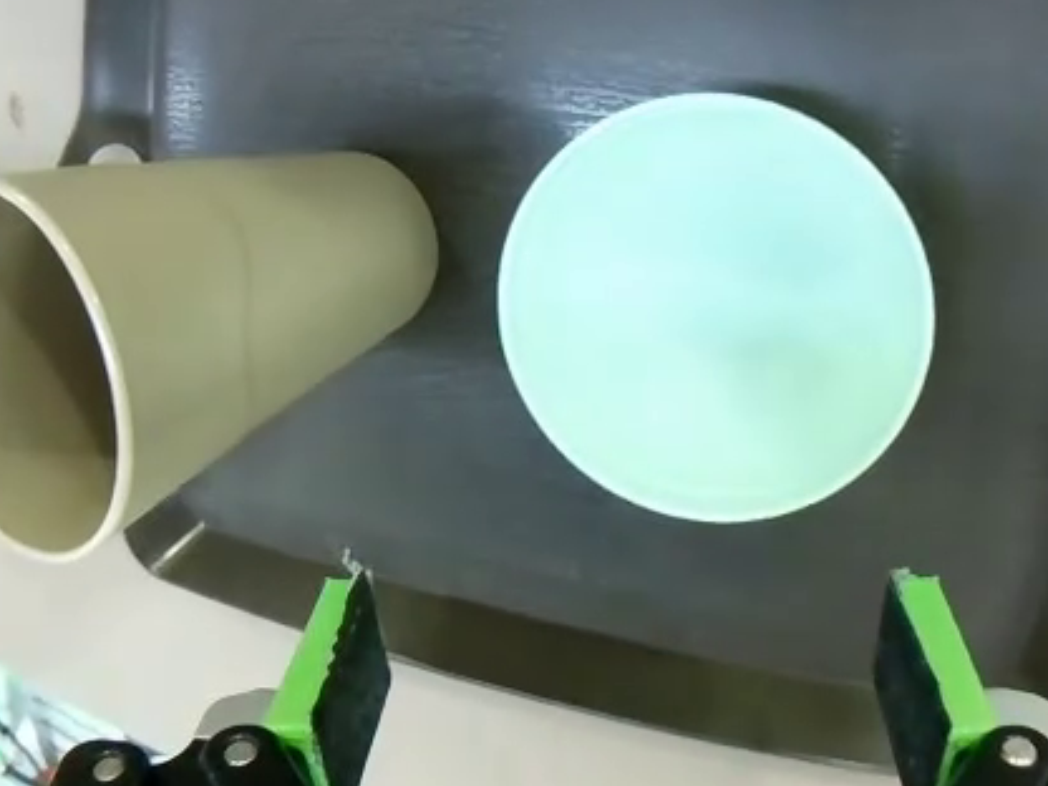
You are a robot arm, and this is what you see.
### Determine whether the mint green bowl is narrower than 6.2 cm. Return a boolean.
False

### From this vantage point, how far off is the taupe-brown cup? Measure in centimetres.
15.7 cm

